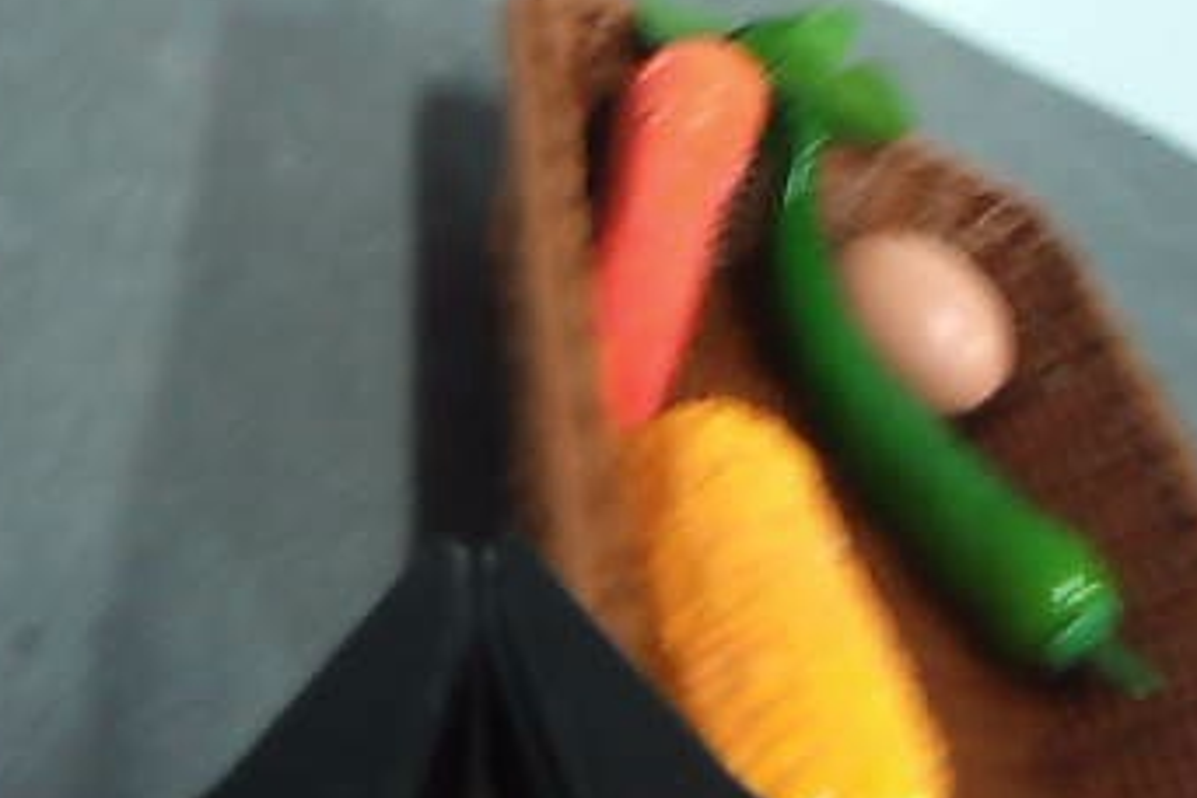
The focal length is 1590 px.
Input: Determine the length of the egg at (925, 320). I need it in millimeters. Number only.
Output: 56
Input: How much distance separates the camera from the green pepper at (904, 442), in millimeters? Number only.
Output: 403
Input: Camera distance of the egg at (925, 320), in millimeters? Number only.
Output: 439
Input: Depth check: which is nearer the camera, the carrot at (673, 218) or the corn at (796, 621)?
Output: corn
